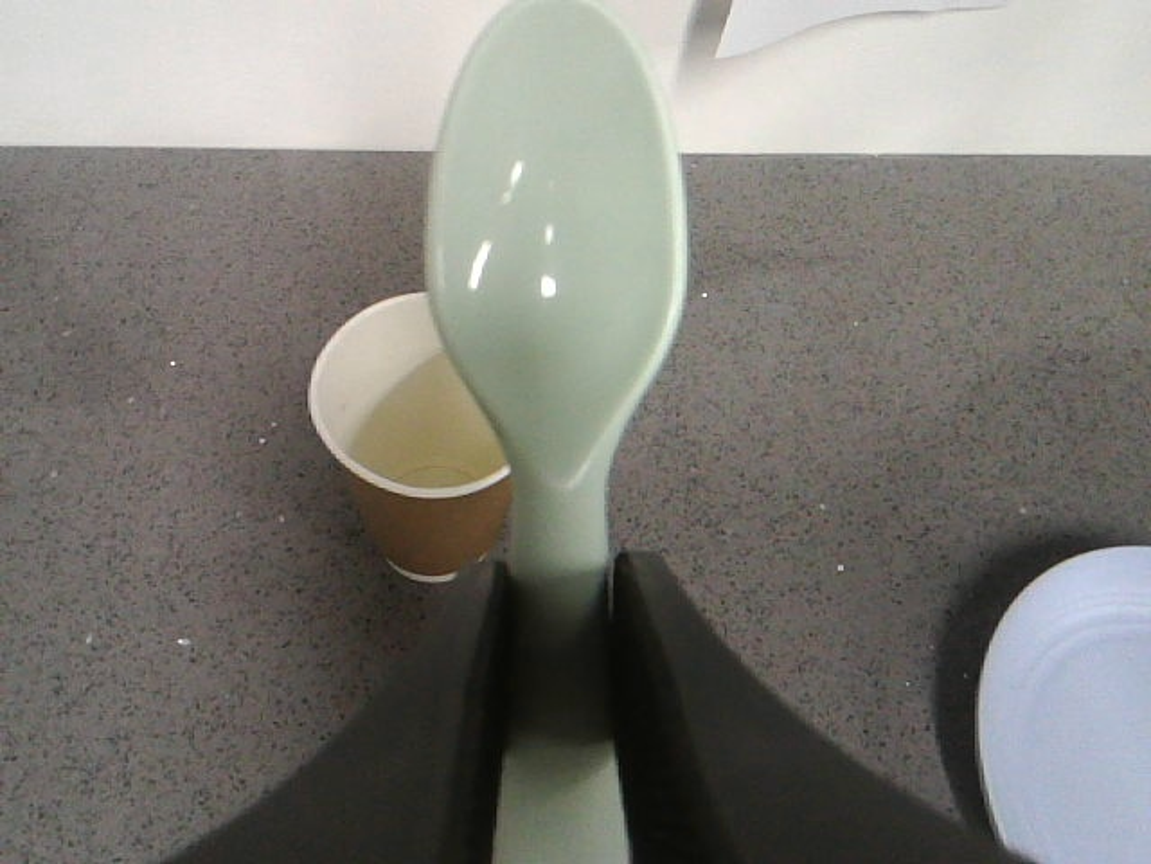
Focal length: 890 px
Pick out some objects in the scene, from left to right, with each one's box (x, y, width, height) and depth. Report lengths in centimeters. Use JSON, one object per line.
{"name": "brown paper cup", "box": [309, 293, 202, 288], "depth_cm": 43.7}
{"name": "light blue plate", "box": [978, 547, 173, 317], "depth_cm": 41.0}

